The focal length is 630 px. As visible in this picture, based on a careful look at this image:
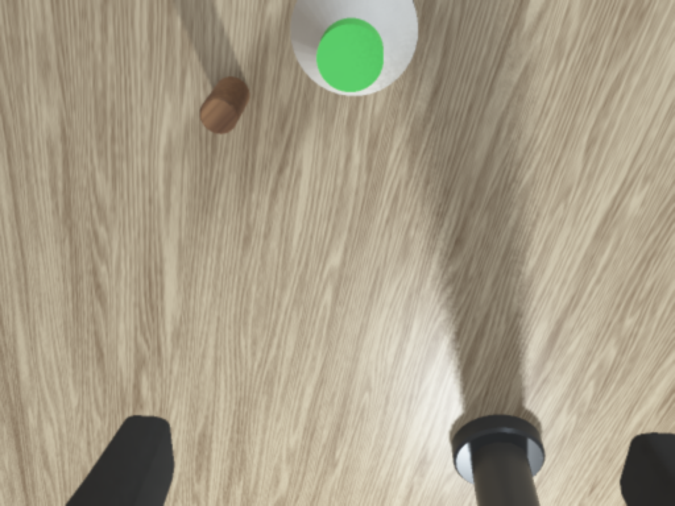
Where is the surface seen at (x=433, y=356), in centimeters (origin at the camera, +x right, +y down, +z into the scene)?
(8.8, 9.5, 57.6)

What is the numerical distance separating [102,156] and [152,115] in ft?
0.18

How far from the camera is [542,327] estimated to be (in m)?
0.55

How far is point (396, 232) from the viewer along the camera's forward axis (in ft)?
1.67

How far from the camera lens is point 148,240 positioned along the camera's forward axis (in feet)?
1.73

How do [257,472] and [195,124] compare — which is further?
[257,472]

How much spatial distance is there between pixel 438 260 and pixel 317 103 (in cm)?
16.5

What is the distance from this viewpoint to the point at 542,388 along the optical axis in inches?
23.21

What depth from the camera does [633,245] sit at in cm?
50.3

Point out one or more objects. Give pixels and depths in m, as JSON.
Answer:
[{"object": "cylinder", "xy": [224, 106], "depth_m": 0.409}, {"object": "bottle", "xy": [353, 42], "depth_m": 0.274}]

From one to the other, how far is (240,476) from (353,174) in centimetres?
38.3

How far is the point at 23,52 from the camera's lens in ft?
1.47

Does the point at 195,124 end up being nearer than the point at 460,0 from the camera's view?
No

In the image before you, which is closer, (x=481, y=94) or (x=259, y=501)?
(x=481, y=94)

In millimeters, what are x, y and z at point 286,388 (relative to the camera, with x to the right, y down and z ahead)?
(-49, 131, 608)

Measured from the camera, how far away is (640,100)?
44.0cm

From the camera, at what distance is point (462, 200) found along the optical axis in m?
0.49

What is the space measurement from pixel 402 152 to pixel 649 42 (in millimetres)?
180
